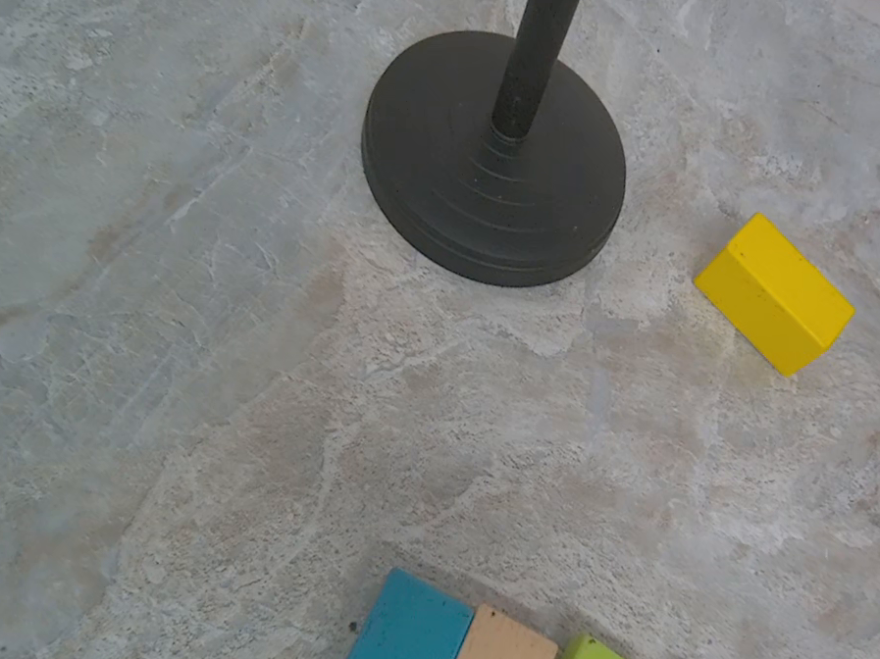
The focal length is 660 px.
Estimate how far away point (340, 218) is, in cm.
24.9
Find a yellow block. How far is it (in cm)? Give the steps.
Location: (764, 283)
Endpoints: (725, 246), (826, 349)
Size in pixels = sqrt((826 - 725)^2 + (349 - 246)^2) = 144 px
Physical size: about 5.5 cm
Distance = focal length * physical size / size in pixels = 660 * 5.5 / 144 = 25.2 cm
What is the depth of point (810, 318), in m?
0.263
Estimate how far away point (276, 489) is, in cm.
21.0
